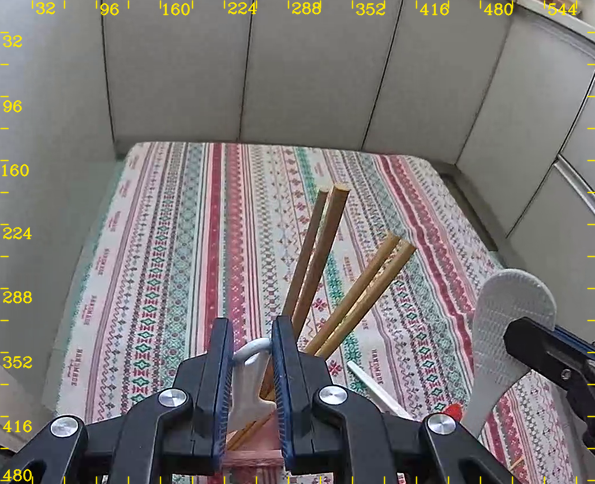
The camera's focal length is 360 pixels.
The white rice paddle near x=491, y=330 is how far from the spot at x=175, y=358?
The distance separating the spot at x=175, y=358 and the white rice paddle near x=491, y=330 is roughly 11.2 inches.
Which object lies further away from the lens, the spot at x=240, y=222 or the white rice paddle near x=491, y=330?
Between the spot at x=240, y=222 and the white rice paddle near x=491, y=330, the object deeper in the scene is the spot at x=240, y=222.
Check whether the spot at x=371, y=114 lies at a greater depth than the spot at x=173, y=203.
Yes
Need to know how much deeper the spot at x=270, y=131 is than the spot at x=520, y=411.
The distance from the camera to the spot at x=270, y=131 minus the distance to the spot at x=520, y=411 comes out to 27.7 inches.
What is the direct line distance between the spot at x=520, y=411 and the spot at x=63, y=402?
The distance of the spot at x=520, y=411 from the spot at x=63, y=402 is about 20.5 inches.
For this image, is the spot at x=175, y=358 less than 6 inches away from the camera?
No
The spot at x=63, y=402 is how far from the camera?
The distance from the camera to the spot at x=63, y=402 is 10.2 inches.
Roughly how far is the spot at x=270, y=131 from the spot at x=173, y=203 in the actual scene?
The vector from the spot at x=270, y=131 to the spot at x=173, y=203 has a length of 25.3 inches.
